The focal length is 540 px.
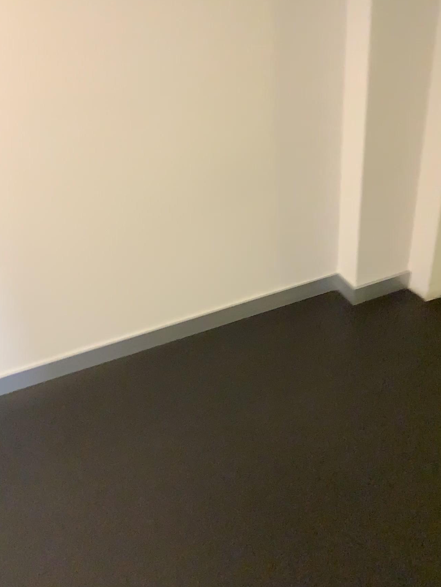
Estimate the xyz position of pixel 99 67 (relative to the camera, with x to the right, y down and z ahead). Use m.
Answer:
(-0.34, -0.64, 1.53)

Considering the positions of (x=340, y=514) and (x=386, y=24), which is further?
(x=386, y=24)

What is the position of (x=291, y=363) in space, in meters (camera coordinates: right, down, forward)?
(0.26, 0.26, 1.98)

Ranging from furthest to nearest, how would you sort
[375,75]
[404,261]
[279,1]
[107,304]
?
1. [404,261]
2. [107,304]
3. [375,75]
4. [279,1]

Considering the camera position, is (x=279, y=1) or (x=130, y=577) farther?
(x=279, y=1)

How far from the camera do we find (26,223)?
1695 mm

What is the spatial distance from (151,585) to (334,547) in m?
0.48

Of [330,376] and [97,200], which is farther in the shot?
[330,376]

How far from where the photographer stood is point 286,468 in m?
1.62

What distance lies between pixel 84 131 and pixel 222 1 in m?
0.54

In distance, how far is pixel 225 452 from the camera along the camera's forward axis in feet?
5.52

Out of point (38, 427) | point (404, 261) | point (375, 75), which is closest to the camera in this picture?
point (375, 75)

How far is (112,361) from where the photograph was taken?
2.06 m

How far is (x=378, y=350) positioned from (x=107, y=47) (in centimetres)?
135

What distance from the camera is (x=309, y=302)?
225 cm

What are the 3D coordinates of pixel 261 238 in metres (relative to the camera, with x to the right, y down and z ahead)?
(0.15, -0.21, 2.04)

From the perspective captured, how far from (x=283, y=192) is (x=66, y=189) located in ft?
2.50

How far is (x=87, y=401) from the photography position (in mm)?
1920

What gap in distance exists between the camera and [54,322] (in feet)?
6.30

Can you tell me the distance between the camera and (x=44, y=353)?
1.97 m

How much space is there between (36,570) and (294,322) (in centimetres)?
123

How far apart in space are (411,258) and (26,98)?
151 cm

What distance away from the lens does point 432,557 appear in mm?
1361
